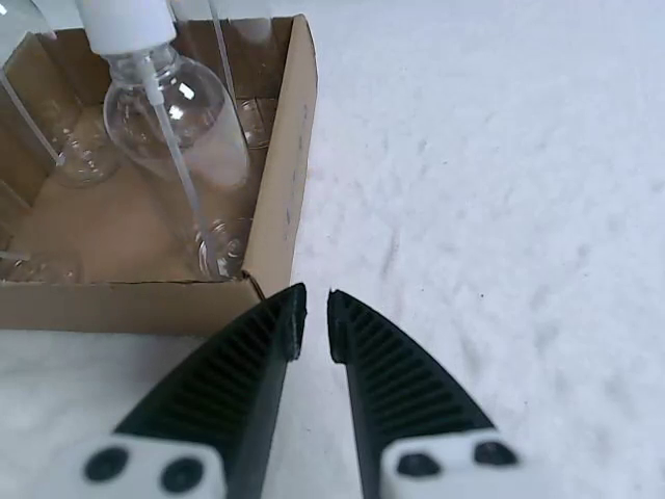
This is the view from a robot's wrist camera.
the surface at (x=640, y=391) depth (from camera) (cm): 17.5
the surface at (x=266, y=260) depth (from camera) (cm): 17.9
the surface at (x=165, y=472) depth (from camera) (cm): 7.3
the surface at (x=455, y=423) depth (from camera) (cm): 8.8
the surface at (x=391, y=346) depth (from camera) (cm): 11.7
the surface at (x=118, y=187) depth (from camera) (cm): 26.9
